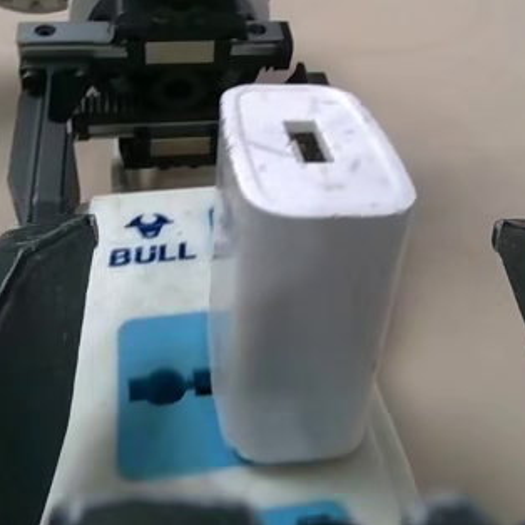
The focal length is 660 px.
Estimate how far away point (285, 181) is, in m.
0.093
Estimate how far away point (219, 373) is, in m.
0.109
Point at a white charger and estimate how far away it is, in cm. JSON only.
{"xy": [308, 275], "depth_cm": 9.1}
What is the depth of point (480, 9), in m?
0.391
